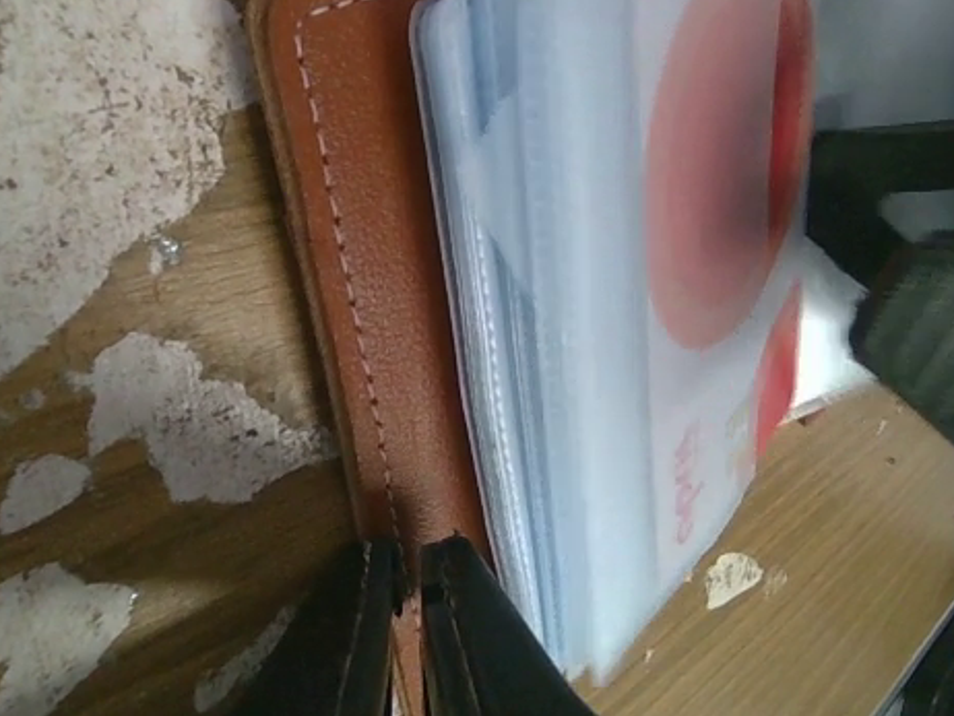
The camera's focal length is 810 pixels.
How much should the claw move across and up or down to aim at the card holder @ (331, 17)?
A. left: 1 cm, up: 6 cm B. left: 1 cm, down: 6 cm
Answer: A.
